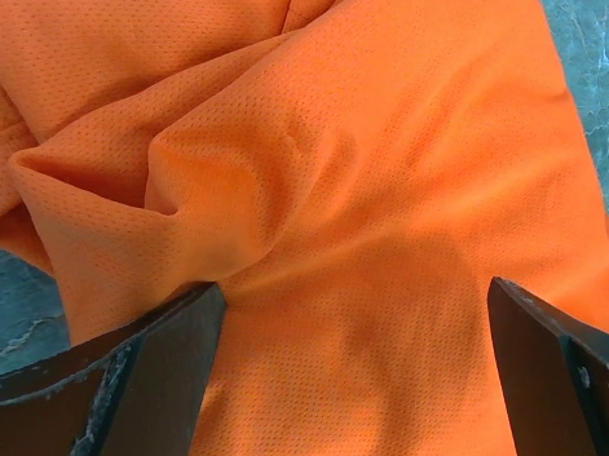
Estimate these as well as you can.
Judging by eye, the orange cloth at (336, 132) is 14 centimetres from the camera.
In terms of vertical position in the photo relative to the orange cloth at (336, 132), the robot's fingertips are further down.
